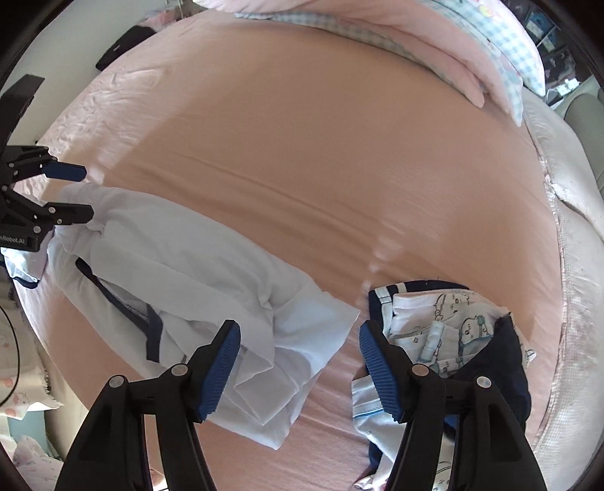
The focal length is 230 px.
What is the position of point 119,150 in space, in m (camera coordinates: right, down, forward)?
(-0.319, -0.197, 0.278)

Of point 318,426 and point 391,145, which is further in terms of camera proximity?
point 391,145

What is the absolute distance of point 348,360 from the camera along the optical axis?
0.655 feet

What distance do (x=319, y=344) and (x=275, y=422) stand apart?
0.086 metres

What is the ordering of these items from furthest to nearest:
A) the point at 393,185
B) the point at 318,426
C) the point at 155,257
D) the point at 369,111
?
the point at 369,111, the point at 393,185, the point at 155,257, the point at 318,426

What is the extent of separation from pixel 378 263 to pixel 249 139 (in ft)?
0.734

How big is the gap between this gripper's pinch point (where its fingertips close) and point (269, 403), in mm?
103

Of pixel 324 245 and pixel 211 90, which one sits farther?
pixel 211 90

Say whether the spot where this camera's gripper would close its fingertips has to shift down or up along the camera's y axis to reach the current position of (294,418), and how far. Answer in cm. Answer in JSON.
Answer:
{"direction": "down", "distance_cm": 10.7}

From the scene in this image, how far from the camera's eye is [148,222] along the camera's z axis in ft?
0.725

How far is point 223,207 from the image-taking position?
24.2cm

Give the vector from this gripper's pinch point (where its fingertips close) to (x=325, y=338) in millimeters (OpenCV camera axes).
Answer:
(19, 28, 62)

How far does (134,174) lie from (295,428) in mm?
380

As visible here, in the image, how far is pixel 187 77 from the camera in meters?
0.337

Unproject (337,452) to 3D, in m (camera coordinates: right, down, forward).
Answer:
(0.035, 0.185, 0.171)

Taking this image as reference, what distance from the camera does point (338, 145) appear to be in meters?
0.269

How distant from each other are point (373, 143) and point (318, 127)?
0.079 meters

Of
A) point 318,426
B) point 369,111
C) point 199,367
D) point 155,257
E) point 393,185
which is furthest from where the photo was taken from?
point 369,111

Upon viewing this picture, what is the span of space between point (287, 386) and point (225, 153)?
0.906 feet

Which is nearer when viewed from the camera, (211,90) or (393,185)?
(393,185)

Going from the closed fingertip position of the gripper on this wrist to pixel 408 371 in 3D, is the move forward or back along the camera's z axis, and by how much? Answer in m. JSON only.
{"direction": "back", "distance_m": 0.055}

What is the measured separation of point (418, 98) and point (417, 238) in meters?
0.311

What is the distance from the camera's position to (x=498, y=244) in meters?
0.235

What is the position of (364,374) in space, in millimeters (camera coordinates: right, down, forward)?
(59, 105, 196)

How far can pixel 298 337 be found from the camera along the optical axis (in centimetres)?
19.5

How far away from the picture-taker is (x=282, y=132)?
27.6cm

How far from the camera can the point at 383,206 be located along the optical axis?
245 mm
